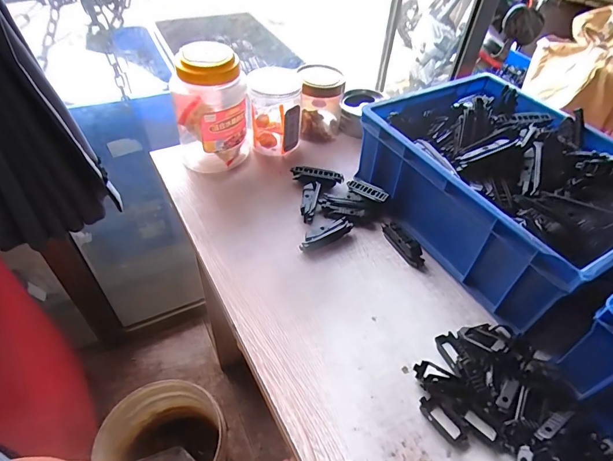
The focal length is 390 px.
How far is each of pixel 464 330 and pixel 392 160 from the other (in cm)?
22.8

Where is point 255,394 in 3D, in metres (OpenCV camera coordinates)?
(-0.151, 0.486, 1.149)

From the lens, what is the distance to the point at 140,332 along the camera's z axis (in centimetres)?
125.2

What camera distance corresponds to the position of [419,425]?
0.370 meters

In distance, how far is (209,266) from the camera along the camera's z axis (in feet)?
1.594

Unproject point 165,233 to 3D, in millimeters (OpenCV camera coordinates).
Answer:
(-529, 10, 1444)

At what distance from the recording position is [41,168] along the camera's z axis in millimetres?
577

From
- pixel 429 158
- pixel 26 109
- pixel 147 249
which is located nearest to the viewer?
pixel 429 158

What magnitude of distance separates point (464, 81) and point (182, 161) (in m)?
0.457

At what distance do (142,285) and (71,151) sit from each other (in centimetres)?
79.8

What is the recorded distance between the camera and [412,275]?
1.615ft

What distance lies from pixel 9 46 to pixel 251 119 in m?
0.320

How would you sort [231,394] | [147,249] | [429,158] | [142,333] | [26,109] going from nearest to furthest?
[429,158] < [26,109] < [231,394] < [142,333] < [147,249]

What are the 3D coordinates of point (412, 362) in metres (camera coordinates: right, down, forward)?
(0.112, 0.140, 0.410)

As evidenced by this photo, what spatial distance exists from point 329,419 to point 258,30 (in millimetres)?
638

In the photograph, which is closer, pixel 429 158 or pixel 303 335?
pixel 303 335

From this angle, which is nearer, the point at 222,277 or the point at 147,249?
the point at 222,277

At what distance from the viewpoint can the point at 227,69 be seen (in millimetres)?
503

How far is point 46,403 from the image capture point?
0.991m

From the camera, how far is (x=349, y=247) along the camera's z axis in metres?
0.521

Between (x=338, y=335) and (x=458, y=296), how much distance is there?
160 millimetres

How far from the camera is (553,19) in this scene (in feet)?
6.192

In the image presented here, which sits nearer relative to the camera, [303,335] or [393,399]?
[393,399]
